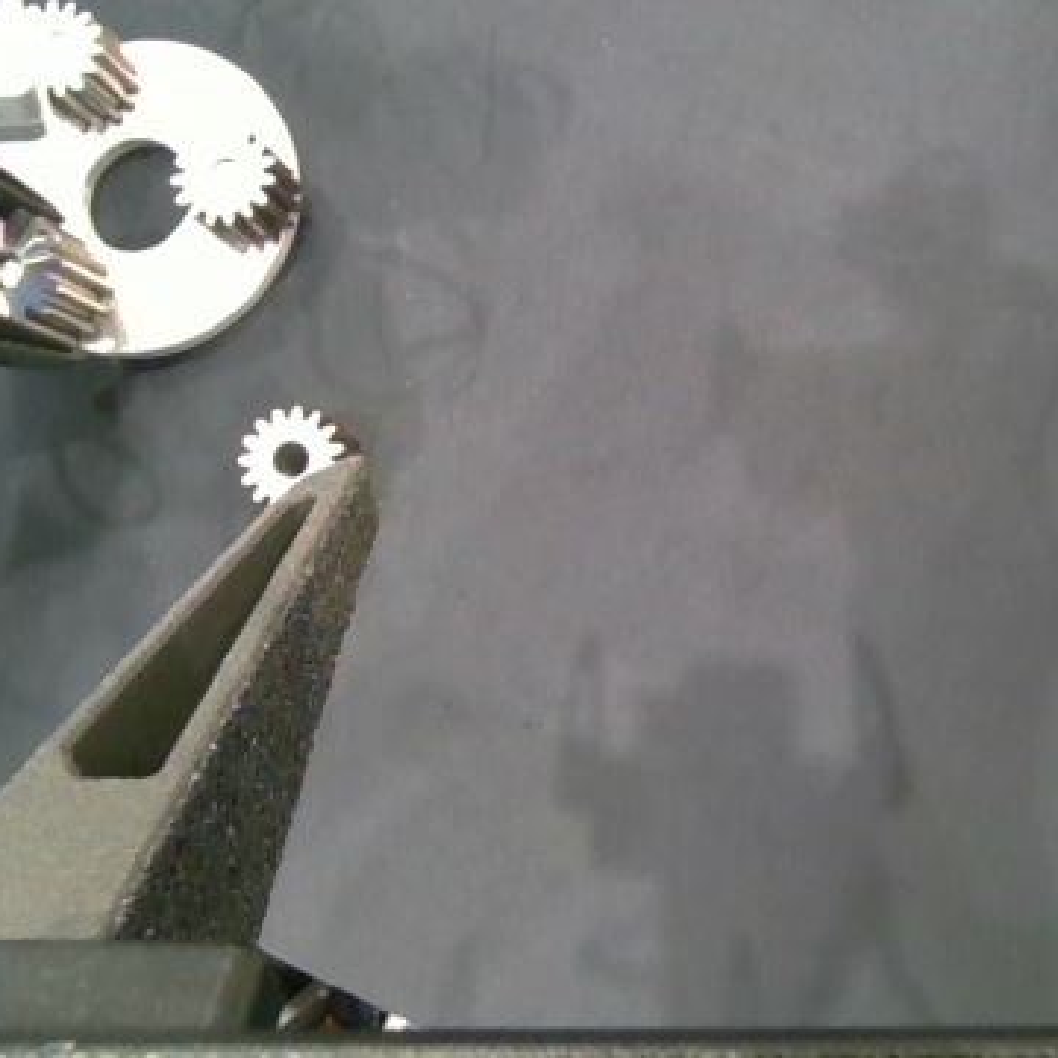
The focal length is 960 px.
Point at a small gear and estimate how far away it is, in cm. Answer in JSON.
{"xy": [292, 445], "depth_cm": 37.3}
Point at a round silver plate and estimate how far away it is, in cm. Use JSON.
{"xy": [192, 280], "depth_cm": 39.7}
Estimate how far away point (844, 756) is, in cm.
36.8
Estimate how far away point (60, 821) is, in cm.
7.3
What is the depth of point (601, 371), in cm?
39.0
